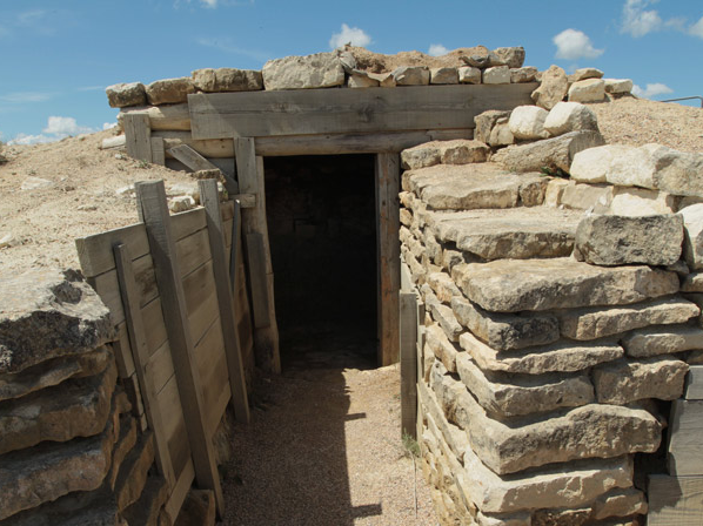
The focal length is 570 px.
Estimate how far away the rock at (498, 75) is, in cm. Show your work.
Opposite edges: (482, 76), (510, 74)
Actual size: about 29.4 cm
Size in pixels = sqrt((510 - 482)^2 + (76 - 74)^2) = 28 px
Depth = focal length * actual size / size in pixels = 570 * 29.4 / 28 = 598.5 cm
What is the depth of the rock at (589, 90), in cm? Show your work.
Opposite edges: (567, 93), (605, 90)
Actual size: about 36.7 cm
Size in pixels = sqrt((605 - 567)^2 + (93 - 90)^2) = 38 px
Depth = focal length * actual size / size in pixels = 570 * 36.7 / 38 = 550.5 cm
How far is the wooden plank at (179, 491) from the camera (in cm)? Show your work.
Opposite edges: (192, 464), (168, 516)
Actual size: about 32.3 cm
Size in pixels = sqrt((192 - 168)^2 + (516 - 464)^2) = 57 px
Depth = focal length * actual size / size in pixels = 570 * 32.3 / 57 = 323.0 cm
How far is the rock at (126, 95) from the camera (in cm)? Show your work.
Opposite edges: (106, 97), (145, 93)
Actual size: about 40.8 cm
Size in pixels = sqrt((145 - 106)^2 + (97 - 93)^2) = 39 px
Depth = focal length * actual size / size in pixels = 570 * 40.8 / 39 = 596.3 cm
